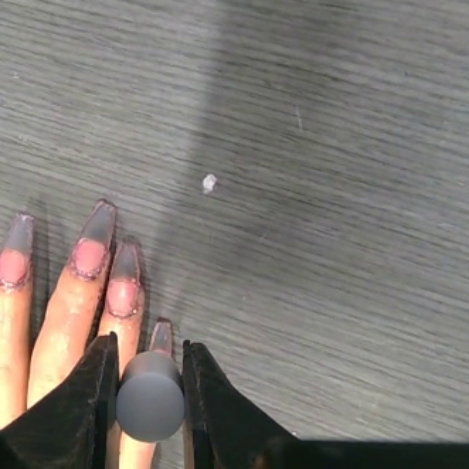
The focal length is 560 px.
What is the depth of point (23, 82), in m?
0.152
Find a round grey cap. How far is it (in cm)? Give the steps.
Position in the image: (150, 397)
Endpoints: (150, 352), (150, 441)
Apparent size = 441 - 352 = 89 px
True size ≈ 2.1 cm
Distance from the camera = focal length · true size / apparent size = 560 · 2.1 / 89 = 13.2 cm
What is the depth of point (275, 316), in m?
0.168
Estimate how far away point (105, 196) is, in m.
0.163
